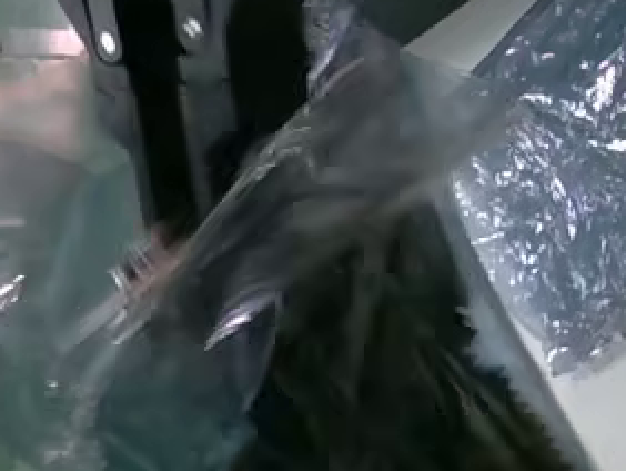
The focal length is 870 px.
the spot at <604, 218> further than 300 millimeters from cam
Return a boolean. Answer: True
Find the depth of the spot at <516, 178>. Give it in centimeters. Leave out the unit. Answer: 49.8
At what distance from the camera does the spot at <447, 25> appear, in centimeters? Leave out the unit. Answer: 56.4
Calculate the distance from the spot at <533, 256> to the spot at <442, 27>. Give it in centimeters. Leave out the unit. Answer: 16.6
